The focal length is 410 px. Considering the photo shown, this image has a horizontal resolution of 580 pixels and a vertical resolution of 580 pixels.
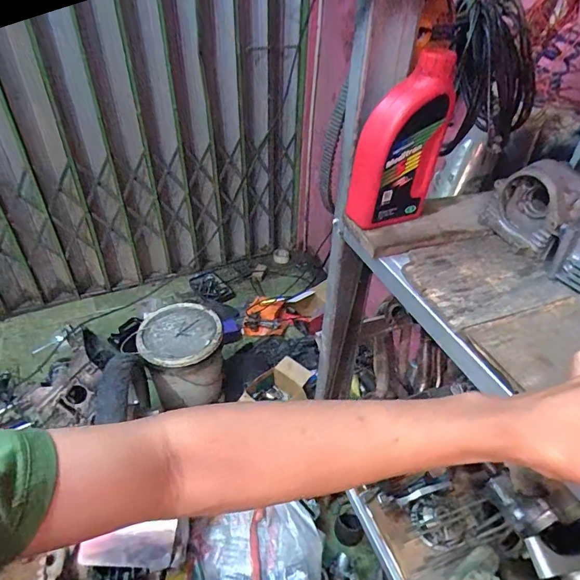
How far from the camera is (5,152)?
171.7 cm

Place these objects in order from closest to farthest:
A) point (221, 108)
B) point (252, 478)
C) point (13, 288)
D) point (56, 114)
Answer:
point (252, 478) < point (221, 108) < point (56, 114) < point (13, 288)

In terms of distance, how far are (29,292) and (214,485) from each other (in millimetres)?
2052

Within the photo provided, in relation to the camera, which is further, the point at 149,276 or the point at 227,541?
the point at 149,276

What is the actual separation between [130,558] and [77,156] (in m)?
1.52

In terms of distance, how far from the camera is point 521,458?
11.56 inches

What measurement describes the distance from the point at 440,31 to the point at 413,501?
2.773ft

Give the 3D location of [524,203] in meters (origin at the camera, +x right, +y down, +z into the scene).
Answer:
(0.337, -0.124, 0.595)

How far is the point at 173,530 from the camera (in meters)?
0.99

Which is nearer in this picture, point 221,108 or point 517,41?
point 517,41

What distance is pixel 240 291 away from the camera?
2072mm

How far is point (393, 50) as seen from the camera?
0.54m

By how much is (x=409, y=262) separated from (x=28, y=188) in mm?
1810

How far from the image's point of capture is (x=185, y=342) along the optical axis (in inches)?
57.44

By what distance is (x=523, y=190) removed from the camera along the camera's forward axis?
0.60m

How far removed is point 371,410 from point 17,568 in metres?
1.30

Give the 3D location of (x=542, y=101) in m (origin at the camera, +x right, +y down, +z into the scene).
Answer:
(0.430, -0.321, 0.707)

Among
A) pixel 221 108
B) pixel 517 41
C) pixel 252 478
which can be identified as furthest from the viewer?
pixel 221 108

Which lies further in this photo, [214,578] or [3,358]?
[3,358]

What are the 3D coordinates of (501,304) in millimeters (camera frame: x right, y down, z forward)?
(258, 17, 505)

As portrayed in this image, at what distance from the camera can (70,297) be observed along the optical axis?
2.06 m

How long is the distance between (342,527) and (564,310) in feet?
3.48

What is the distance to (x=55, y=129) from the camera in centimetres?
173.9
